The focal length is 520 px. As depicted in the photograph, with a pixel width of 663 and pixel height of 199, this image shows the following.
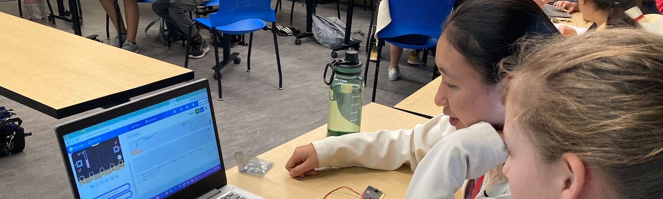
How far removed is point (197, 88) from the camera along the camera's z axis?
0.98 meters

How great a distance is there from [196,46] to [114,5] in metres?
0.71

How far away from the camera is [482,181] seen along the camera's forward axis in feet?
3.34

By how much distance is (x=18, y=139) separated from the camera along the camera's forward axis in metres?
2.48

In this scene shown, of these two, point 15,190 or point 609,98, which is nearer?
point 609,98

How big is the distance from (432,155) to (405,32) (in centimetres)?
224

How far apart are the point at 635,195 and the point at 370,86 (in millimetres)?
3236

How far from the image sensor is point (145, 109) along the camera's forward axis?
899mm

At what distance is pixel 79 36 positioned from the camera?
2.03m

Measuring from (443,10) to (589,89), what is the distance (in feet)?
8.44

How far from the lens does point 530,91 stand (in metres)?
0.55

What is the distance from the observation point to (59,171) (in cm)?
234

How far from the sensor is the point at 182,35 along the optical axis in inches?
177

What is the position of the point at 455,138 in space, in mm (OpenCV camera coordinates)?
(217, 68, 907)

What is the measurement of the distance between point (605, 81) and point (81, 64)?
164 centimetres

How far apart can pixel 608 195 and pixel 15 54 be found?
6.06 ft

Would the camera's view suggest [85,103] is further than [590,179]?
Yes

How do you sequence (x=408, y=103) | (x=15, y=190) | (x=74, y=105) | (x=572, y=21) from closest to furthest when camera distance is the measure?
(x=74, y=105), (x=408, y=103), (x=15, y=190), (x=572, y=21)

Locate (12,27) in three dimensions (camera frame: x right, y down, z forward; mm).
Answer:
(-1289, -289, 2102)

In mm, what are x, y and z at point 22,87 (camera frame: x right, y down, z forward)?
(-869, -33, 1460)

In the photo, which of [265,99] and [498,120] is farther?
[265,99]

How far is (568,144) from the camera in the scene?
0.50m

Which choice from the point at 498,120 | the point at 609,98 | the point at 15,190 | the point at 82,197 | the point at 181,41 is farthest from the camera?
the point at 181,41
